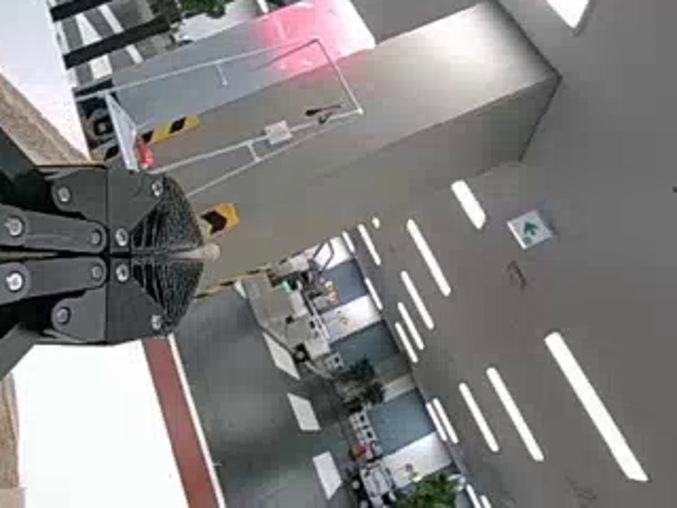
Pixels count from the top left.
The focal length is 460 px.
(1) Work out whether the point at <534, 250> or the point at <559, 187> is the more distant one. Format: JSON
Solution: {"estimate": "point at <534, 250>"}
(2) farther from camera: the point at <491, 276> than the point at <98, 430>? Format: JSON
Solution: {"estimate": true}
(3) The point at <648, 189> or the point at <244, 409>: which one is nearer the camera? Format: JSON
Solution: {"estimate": "point at <648, 189>"}
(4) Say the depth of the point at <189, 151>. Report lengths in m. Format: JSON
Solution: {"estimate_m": 2.51}
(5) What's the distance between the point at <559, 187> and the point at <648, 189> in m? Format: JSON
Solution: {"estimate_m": 0.72}
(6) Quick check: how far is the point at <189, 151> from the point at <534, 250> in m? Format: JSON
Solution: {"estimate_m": 2.65}
